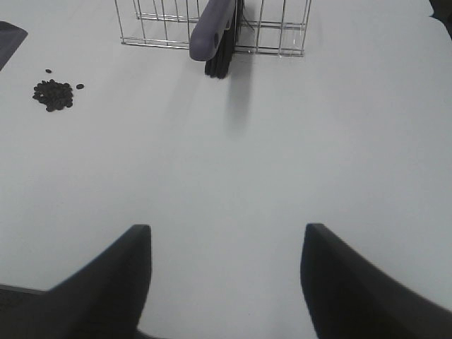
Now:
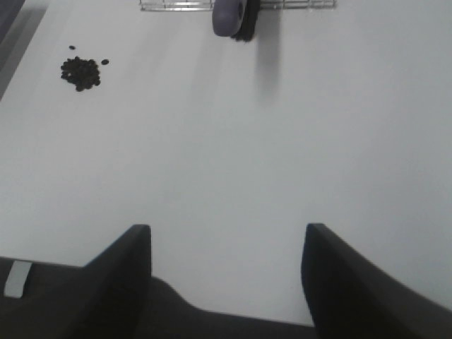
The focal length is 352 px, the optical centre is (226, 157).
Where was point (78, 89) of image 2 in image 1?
[48, 109]
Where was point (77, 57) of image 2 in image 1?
[52, 80]
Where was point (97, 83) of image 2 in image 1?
[69, 105]
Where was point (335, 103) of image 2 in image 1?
[301, 137]
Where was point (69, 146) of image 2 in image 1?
[32, 162]
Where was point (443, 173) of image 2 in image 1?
[400, 205]
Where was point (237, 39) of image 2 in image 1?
[212, 76]
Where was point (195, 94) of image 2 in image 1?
[168, 121]
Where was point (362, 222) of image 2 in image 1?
hidden
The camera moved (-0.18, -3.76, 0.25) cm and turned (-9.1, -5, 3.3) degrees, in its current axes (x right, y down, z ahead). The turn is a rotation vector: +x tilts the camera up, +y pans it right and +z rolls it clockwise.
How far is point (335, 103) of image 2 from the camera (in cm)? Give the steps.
In image 1: (301, 137)
Lens distortion: small
With the camera's turn undone = (301, 137) rotated by (9.1, 5, -3.3) degrees = (333, 73)
Shift in y = 73 - 103 = -30 px
Pixels from centre = 73 - 157 = -84 px
Depth = (focal length × move down - pixels from centre × move ahead) / shift = (352 × (-3.76) - (-84) × 0.25) / (-30) = (-1323.52 - (-21)) / (-30) = -1302.52 / (-30) = 43.4 cm
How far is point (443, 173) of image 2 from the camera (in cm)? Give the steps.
In image 1: (400, 205)
Lens distortion: small
With the camera's turn undone = (400, 205) rotated by (9.1, 5, -3.3) degrees = (440, 138)
Shift in y = 138 - 173 = -35 px
Pixels from centre = 138 - 157 = -19 px
Depth = (focal length × move down - pixels from centre × move ahead) / shift = (352 × (-3.76) - (-19) × 0.25) / (-35) = (-1323.52 - (-4.75)) / (-35) = -1318.77 / (-35) = 37.7 cm
